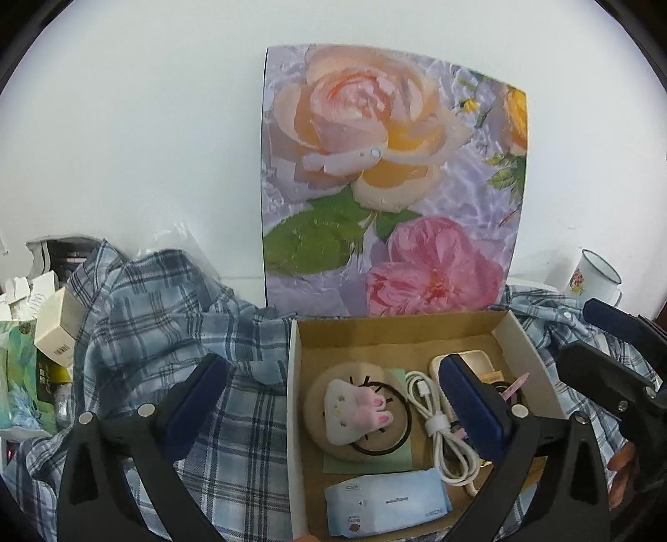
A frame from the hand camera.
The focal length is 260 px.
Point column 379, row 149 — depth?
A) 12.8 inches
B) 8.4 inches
B
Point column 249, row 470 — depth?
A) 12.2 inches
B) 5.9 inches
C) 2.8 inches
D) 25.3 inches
B
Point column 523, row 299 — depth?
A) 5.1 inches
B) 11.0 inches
B
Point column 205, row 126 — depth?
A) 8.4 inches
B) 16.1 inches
A
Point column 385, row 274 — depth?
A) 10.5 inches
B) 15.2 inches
A
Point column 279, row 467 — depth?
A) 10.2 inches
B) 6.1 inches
B
